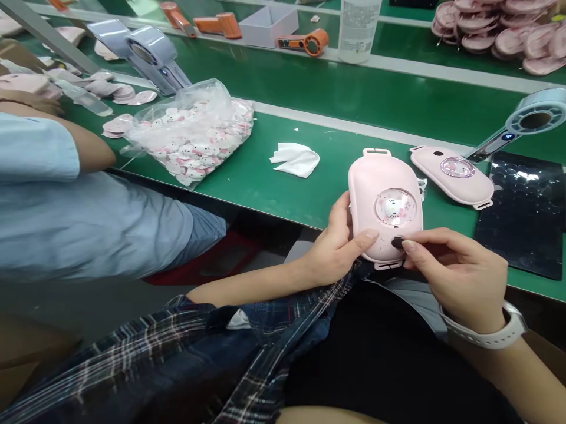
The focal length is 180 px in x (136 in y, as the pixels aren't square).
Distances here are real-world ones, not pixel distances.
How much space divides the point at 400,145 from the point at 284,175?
10.33 inches

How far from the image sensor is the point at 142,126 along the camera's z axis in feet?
1.519

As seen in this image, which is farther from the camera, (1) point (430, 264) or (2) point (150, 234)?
(2) point (150, 234)

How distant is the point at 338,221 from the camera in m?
0.195

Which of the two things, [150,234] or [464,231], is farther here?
[150,234]

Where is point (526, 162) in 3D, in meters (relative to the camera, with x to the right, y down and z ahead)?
(0.484, -0.132, 0.267)

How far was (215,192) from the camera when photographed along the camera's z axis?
39.4 cm

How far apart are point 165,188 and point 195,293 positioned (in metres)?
0.432

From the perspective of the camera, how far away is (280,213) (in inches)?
13.47

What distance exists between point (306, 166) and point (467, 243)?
29.8 cm

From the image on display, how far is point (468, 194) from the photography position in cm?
25.4

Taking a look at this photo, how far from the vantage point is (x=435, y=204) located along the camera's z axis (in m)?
0.281

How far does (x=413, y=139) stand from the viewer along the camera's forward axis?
1.135ft

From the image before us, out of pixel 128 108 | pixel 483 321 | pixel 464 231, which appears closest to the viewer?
pixel 483 321

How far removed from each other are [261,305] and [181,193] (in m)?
0.520

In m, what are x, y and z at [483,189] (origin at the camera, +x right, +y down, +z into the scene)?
(0.354, -0.054, 0.254)

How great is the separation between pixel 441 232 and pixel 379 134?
0.340 meters

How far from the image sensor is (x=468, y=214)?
0.858 feet

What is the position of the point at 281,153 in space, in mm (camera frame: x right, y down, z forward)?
(0, -158, 383)

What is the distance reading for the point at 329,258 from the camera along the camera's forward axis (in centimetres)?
17.9

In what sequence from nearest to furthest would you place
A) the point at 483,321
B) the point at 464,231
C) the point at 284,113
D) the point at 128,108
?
the point at 483,321
the point at 464,231
the point at 284,113
the point at 128,108

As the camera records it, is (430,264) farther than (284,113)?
No

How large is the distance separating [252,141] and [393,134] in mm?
316
